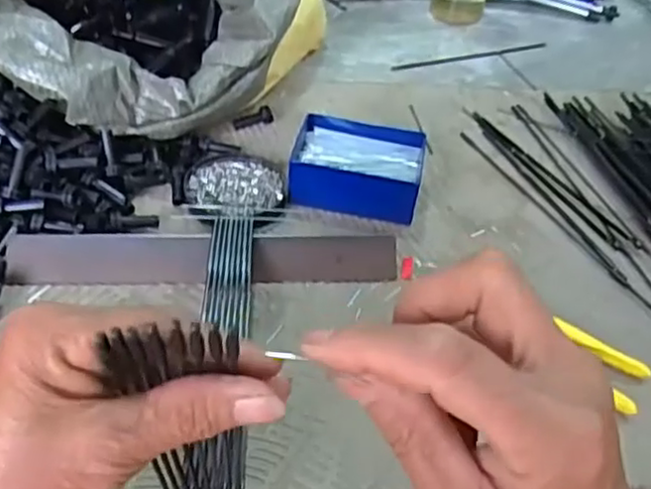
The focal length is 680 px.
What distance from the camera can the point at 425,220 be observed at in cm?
58.6

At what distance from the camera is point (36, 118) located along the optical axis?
1.785 ft

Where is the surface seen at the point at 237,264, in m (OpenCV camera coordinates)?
(-0.064, 0.014, 0.495)

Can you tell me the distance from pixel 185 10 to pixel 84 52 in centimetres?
17.6

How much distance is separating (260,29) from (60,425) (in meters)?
0.45

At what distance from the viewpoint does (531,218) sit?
0.60 metres

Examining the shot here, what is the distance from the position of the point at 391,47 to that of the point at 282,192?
0.34 metres

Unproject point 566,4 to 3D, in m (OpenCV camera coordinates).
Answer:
(0.337, -0.335, 0.938)

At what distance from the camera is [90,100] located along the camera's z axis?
54.2 cm

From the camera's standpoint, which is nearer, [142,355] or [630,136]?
[142,355]

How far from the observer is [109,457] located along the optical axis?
205 millimetres

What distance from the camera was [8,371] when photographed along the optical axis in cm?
20.3

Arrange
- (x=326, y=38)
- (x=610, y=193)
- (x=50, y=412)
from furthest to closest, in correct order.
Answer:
(x=326, y=38) > (x=610, y=193) > (x=50, y=412)

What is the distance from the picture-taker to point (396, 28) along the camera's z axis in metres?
0.86

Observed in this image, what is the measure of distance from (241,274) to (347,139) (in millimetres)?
183

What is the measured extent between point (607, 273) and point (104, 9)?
53.8 cm

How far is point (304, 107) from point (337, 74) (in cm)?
8.5

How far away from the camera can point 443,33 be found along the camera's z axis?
2.864 feet

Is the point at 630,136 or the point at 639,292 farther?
the point at 630,136

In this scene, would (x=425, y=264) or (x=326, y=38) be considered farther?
(x=326, y=38)

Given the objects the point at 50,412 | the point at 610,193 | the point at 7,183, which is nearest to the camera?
the point at 50,412

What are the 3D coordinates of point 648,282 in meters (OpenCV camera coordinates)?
(0.264, 0.031, 0.552)

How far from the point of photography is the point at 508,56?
0.84 metres
